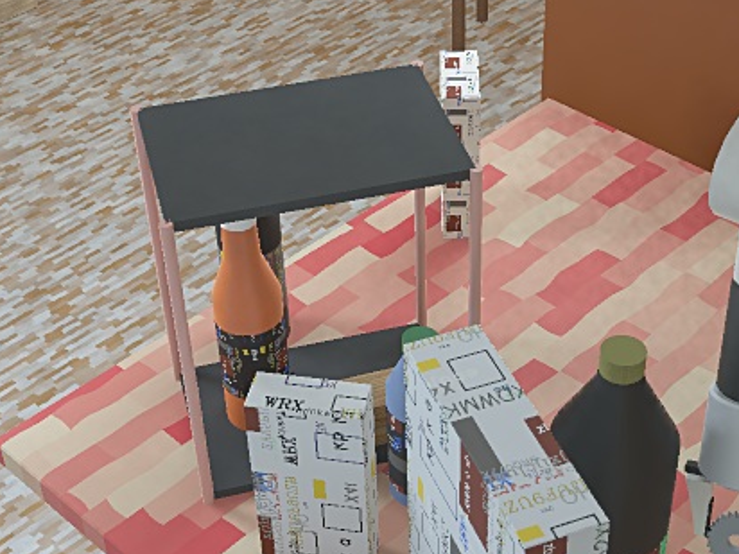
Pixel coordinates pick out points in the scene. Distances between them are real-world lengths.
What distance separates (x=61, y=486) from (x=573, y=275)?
55.0 cm

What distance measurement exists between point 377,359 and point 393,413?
19.7 cm

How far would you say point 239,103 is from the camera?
1196 millimetres

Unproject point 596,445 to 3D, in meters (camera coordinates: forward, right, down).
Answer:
(0.940, 0.147, 0.110)

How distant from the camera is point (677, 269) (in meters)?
1.481

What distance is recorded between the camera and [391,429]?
119.8 cm

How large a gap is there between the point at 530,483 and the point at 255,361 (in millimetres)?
440

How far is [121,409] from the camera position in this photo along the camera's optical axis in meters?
1.350

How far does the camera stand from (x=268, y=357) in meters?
1.256

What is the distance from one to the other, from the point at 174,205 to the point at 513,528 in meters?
0.394

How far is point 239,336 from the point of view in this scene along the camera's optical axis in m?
1.236

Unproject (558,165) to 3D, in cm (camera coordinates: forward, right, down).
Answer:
(163.3, 21.3, -12.5)

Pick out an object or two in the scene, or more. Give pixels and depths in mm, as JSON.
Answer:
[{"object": "bottle", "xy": [632, 495], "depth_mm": 947}, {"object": "box", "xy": [467, 126], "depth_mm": 1446}]

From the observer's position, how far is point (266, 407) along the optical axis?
1.082m

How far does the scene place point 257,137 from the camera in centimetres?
115.6
